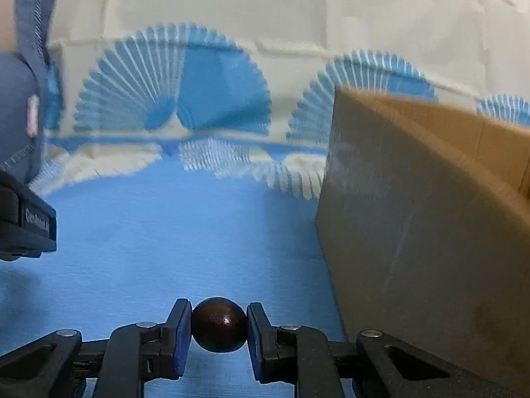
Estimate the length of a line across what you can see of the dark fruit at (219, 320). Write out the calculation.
True size ≈ 2.1 cm
Endpoints: (219, 297), (219, 353)
Size in pixels = 353 - 297 = 56 px
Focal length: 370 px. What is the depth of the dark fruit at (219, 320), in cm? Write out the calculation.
Depth = focal length * true size / size in pixels = 370 * 2.1 / 56 = 13.9 cm
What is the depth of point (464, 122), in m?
0.295
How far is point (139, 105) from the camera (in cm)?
47.7
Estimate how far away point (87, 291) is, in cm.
24.0
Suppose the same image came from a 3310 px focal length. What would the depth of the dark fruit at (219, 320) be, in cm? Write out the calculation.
Depth = focal length * true size / size in pixels = 3310 * 2.1 / 56 = 124.1 cm
